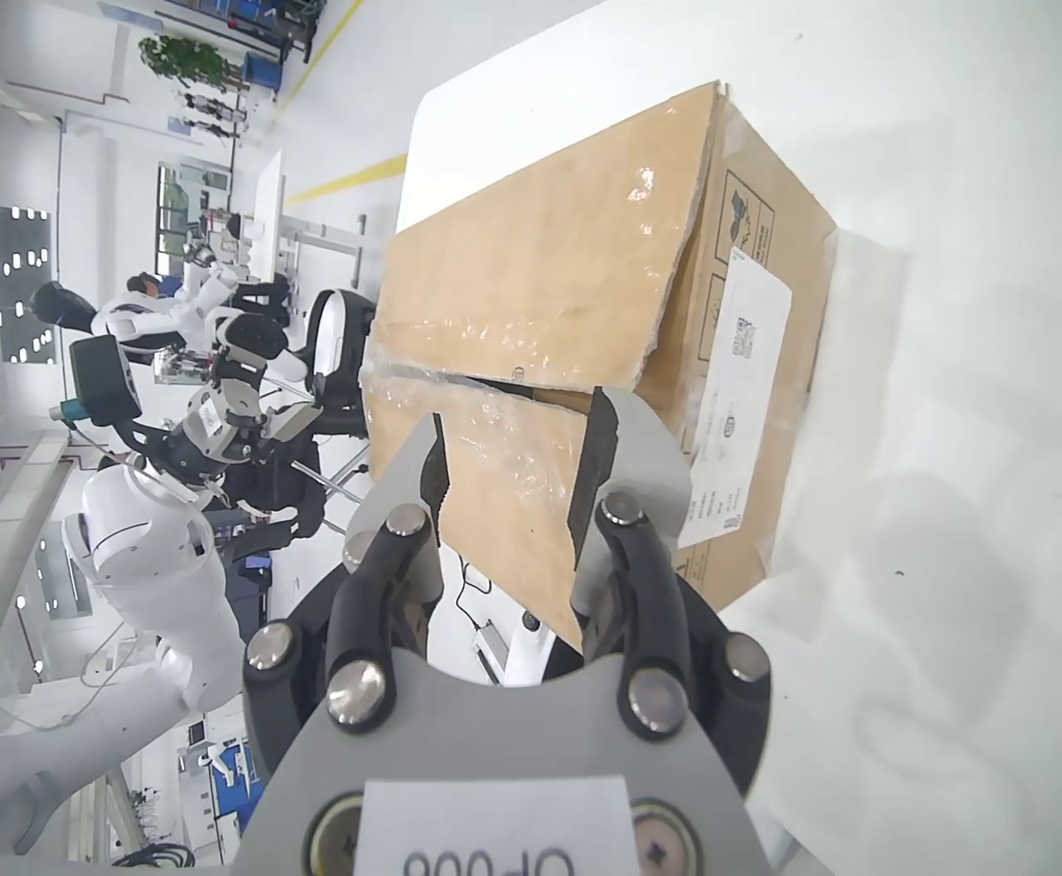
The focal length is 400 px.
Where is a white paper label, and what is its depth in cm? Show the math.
Location: (753, 309)
Opposite edges: (707, 539), (763, 267)
Size in pixels = √((763 − 707)² + (539 − 267)²) = 278 px
Real size ≈ 12.8 cm
Depth = focal length × real size ÷ size in pixels = 400 × 12.8 ÷ 278 = 18.4 cm
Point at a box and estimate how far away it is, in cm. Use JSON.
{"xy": [584, 272], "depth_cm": 16.9}
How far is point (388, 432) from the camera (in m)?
0.348
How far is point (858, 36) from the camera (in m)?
0.203
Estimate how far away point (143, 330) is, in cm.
166.7
